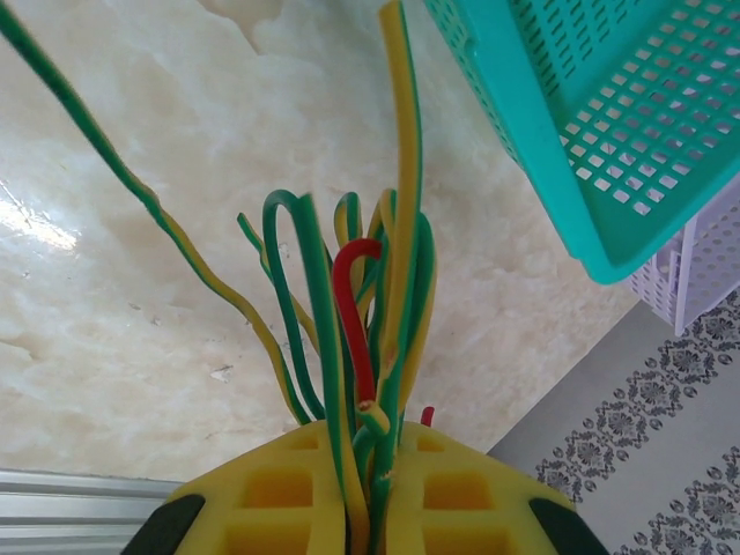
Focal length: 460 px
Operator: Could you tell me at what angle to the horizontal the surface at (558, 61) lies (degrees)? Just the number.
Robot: 2
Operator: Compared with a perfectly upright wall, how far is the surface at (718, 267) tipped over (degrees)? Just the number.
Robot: 3
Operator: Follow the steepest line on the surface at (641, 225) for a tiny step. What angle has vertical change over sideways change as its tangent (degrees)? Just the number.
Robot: 76
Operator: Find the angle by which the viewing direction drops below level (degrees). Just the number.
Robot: 43
